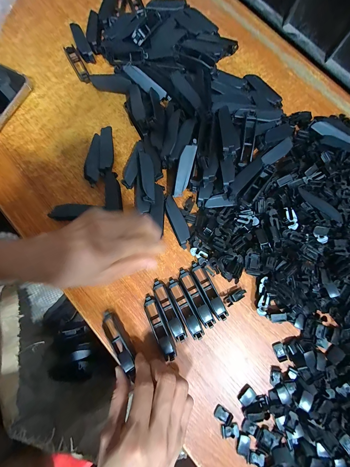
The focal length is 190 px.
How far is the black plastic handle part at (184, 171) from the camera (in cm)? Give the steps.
Edge pixels: (193, 139), (179, 196)
Actual size ≈ 7.7 cm
Size in the image = √((193 - 179)² + (196 - 139)²) = 59 px
Distance = focal length × actual size / size in the image = 190 × 7.7 / 59 = 24.8 cm
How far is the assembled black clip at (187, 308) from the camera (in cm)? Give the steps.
Edge pixels: (169, 279), (200, 338)
Actual size ≈ 8.3 cm
Size in the image = √((200 - 169)² + (338 - 279)²) = 67 px
Distance = focal length × actual size / size in the image = 190 × 8.3 / 67 = 23.5 cm
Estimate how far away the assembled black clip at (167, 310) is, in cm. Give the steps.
Edge pixels: (155, 280), (182, 340)
Actual size ≈ 8.3 cm
Size in the image = √((182 - 155)² + (340 - 280)²) = 66 px
Distance = focal length × actual size / size in the image = 190 × 8.3 / 66 = 23.9 cm
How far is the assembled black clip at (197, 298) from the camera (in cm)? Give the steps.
Edge pixels: (180, 269), (211, 327)
Actual size ≈ 8.3 cm
Size in the image = √((211 - 180)² + (327 - 269)²) = 66 px
Distance = focal length × actual size / size in the image = 190 × 8.3 / 66 = 23.9 cm
